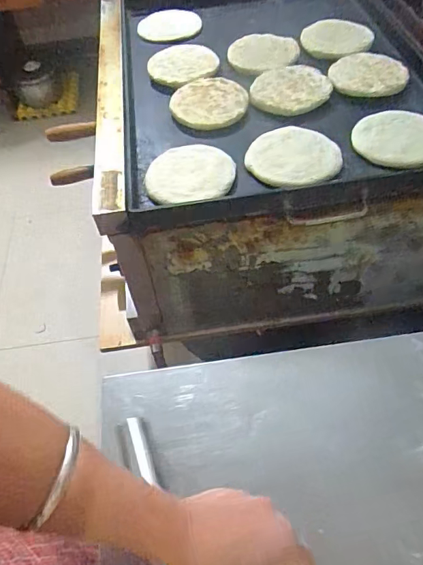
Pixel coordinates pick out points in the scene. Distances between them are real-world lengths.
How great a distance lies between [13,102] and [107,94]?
1.525m

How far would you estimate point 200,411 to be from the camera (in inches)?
17.77

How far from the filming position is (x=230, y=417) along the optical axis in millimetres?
446

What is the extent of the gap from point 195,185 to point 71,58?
1.796 metres

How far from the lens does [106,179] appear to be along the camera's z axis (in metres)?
0.578

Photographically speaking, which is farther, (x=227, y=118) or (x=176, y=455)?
(x=227, y=118)

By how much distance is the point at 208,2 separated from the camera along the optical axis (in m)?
0.875

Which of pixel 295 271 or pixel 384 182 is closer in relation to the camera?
pixel 384 182

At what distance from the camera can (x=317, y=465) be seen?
0.417m

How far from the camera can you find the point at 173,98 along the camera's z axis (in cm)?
72.6

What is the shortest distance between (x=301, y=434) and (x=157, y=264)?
12.62 inches

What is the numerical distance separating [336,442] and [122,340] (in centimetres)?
49.9

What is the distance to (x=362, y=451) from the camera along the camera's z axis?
1.371 ft

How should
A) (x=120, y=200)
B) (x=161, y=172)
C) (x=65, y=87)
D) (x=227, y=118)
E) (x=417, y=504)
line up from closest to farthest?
1. (x=417, y=504)
2. (x=120, y=200)
3. (x=161, y=172)
4. (x=227, y=118)
5. (x=65, y=87)

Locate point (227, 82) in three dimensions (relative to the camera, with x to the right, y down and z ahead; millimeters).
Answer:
(26, -323, 708)

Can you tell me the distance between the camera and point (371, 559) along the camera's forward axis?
1.222 feet

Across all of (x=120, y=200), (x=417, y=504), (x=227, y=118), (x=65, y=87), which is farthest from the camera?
(x=65, y=87)

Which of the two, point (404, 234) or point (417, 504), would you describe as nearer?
point (417, 504)

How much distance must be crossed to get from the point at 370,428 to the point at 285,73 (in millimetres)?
563

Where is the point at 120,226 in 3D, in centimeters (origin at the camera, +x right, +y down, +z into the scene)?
(-11.8, -7.3, 57.2)

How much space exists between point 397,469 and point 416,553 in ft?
0.208

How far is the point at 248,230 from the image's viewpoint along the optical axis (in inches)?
23.76

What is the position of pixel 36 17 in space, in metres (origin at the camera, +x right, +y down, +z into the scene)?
(-0.768, -1.163, 1.880)
